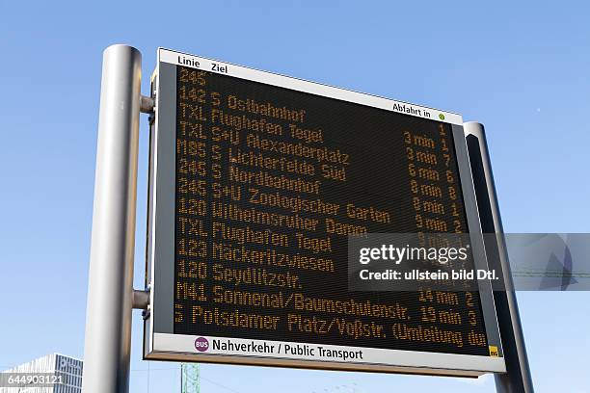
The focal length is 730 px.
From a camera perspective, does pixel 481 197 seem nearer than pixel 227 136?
No

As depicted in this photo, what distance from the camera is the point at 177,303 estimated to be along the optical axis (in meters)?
8.02

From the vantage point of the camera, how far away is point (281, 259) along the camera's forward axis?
8.80 m

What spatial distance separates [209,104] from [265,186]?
1.32 m

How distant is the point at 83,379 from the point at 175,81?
384cm

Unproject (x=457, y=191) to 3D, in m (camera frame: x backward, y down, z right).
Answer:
(-10.86, -0.08, 2.42)

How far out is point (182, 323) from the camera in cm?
797

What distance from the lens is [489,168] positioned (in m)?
11.8

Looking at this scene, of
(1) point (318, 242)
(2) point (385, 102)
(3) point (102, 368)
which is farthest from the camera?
(2) point (385, 102)

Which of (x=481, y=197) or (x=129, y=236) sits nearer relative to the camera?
(x=129, y=236)

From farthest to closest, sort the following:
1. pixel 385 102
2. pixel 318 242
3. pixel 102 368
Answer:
pixel 385 102, pixel 318 242, pixel 102 368

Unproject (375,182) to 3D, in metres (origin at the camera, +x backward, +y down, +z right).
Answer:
(-10.05, -0.19, 1.11)

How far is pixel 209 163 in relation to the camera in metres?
8.96

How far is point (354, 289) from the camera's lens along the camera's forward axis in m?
9.07

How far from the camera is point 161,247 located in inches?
323

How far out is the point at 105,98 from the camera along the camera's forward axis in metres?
9.16

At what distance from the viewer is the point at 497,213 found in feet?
37.2

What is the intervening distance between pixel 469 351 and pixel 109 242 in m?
4.88

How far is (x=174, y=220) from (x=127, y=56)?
2.42 m

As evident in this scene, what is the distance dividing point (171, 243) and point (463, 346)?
4.14m

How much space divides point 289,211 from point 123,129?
7.47ft

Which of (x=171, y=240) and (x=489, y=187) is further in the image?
(x=489, y=187)

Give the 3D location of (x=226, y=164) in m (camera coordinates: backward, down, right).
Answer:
(-9.05, -0.40, -0.86)
